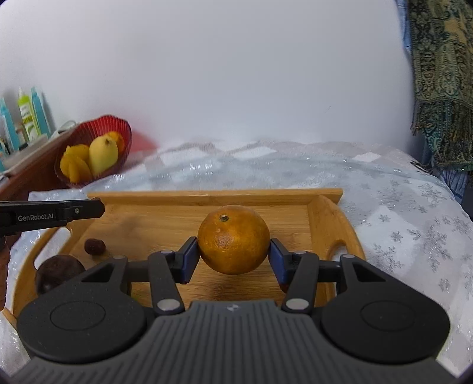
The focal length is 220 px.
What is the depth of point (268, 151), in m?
0.455
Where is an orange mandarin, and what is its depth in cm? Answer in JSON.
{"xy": [233, 239], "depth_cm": 12.4}
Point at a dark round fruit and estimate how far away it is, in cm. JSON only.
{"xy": [58, 273], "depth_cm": 14.8}
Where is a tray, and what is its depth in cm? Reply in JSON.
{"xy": [213, 196], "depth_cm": 27.1}
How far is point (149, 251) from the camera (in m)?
0.224
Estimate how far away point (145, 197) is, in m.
0.294
